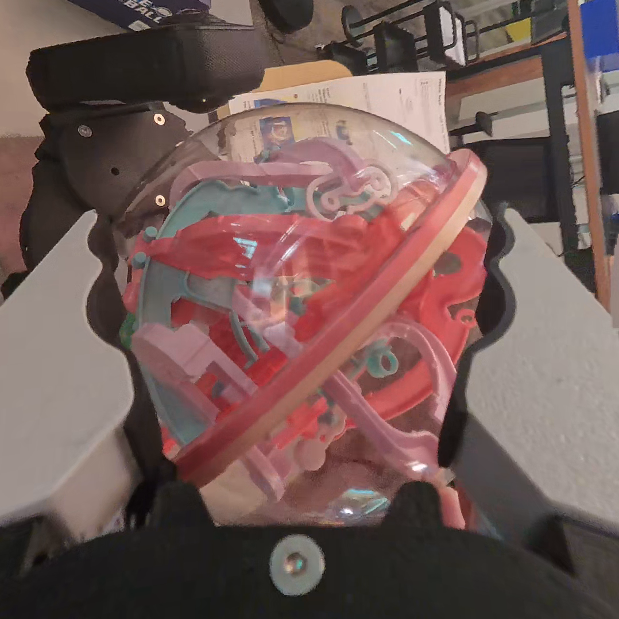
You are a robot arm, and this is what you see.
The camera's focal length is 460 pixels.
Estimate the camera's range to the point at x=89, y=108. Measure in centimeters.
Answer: The camera is 19.3 centimeters from the point at x=89, y=108.
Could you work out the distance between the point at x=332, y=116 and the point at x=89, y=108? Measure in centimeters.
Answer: Somewhere around 11.8 centimeters.
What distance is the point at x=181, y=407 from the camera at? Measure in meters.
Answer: Depth: 0.125 meters.
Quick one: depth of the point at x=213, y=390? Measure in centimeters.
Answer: 12.2 centimeters or so.
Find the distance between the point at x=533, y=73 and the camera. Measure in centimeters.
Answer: The point at x=533, y=73 sits about 252.4 centimeters away.
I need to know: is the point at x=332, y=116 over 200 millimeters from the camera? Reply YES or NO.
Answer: NO.
